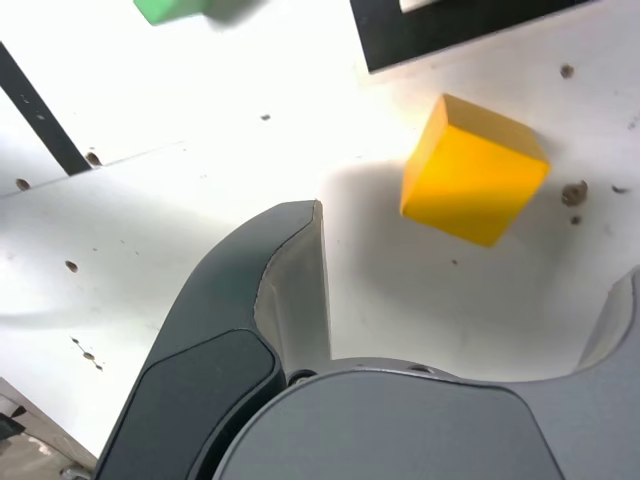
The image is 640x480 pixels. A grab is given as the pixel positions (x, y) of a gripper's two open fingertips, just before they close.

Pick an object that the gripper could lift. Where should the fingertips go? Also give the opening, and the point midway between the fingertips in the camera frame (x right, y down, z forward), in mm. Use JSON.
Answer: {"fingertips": [[383, 138], [552, 170]], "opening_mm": 72, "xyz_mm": [64, -37, 166]}

